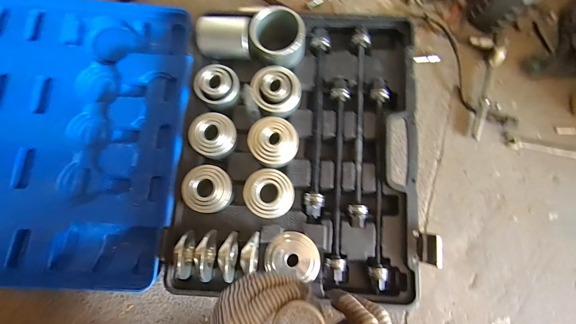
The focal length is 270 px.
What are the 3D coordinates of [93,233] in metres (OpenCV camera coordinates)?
(-0.330, 0.121, 0.459)

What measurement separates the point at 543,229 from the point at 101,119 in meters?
0.82

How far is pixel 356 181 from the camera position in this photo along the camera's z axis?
459 millimetres

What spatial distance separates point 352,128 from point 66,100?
0.52m

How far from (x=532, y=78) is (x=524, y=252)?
1.086 feet

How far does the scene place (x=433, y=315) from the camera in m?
0.45

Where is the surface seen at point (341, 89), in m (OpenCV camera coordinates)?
(0.095, -0.129, 0.480)

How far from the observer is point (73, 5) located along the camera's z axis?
1.664 ft

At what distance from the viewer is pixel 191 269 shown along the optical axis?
42.9 cm

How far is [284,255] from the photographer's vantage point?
43.1 centimetres

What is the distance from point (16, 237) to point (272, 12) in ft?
1.86

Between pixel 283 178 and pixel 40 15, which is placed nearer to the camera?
pixel 283 178

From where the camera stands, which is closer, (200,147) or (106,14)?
(200,147)

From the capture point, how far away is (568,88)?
1.727 ft

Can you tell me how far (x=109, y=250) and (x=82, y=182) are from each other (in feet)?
0.42

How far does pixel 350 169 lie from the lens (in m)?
0.46

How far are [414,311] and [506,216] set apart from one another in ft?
0.79

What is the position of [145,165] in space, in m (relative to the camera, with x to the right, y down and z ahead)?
(-0.254, 0.005, 0.482)

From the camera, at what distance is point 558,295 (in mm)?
462

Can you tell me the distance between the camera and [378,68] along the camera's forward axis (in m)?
0.48

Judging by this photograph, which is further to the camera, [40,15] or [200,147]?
[40,15]
